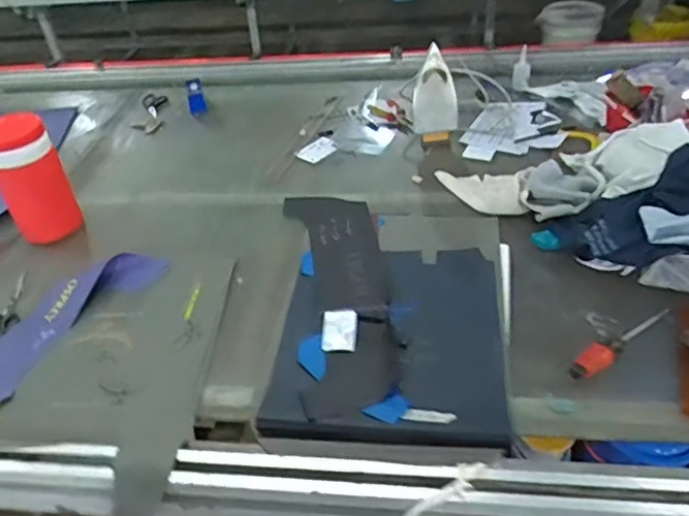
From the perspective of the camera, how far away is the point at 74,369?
1018 mm

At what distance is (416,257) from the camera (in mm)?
1165

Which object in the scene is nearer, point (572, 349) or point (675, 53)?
point (572, 349)

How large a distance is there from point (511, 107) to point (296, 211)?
65.8cm

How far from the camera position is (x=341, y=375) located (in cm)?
96.0

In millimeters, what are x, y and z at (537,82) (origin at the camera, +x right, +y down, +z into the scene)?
(552, -504, 1734)

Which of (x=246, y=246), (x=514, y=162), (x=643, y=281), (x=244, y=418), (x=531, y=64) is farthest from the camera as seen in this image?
(x=531, y=64)

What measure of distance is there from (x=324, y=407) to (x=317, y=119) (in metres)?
1.05

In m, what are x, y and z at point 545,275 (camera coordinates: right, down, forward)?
(0.363, 0.031, 1.094)

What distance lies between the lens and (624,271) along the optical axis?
1032mm

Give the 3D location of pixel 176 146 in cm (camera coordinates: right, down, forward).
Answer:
(-47.9, -31.9, 170.6)

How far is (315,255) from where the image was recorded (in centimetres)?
119.8

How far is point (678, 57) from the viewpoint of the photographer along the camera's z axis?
56.75 inches

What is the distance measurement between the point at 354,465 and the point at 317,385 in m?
0.17

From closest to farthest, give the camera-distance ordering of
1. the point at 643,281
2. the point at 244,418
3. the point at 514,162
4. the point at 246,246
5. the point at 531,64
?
the point at 244,418, the point at 643,281, the point at 246,246, the point at 514,162, the point at 531,64

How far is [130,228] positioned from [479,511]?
958mm

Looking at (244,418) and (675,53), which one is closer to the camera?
(244,418)

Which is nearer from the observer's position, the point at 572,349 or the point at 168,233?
the point at 572,349

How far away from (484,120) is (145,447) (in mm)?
1195

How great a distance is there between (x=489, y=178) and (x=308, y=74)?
0.92 m

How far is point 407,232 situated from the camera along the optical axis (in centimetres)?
127.0

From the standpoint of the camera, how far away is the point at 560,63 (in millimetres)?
1648

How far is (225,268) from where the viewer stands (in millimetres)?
1196
